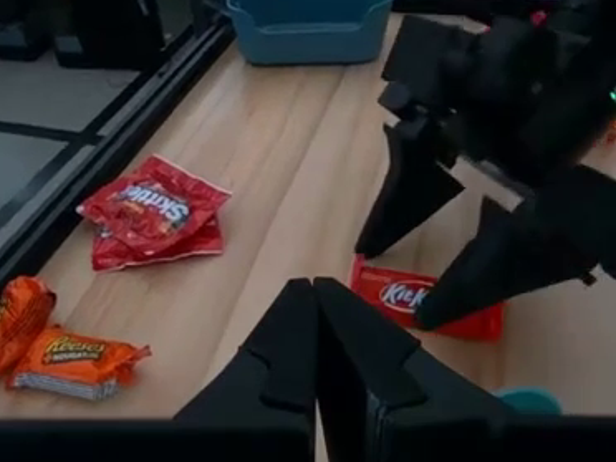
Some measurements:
1. What's the range from the camera to the orange pack at pixel 73,356? Roughly is fine.
I'd estimate 256 mm.
2. Please report the distance between the lens and pixel 550,184. Roughly is fine.
223 mm from the camera.
3. The red bag at pixel 156,207 or pixel 42,45: which one is nearer the camera?
The red bag at pixel 156,207 is in front.
4. Who's closer to the camera, pixel 504,62 or pixel 55,234?
The nearer one is pixel 504,62.
5. The red bag at pixel 156,207 to the orange pack at pixel 73,356, how far? Roughly is fine.
Estimated: 112 mm.
6. From the camera's viewpoint, is pixel 368,96 closer in than pixel 424,158?
no
7. From where this photo was taken, how far away is pixel 106,197? Roughly is fine.
Depth: 353 mm.
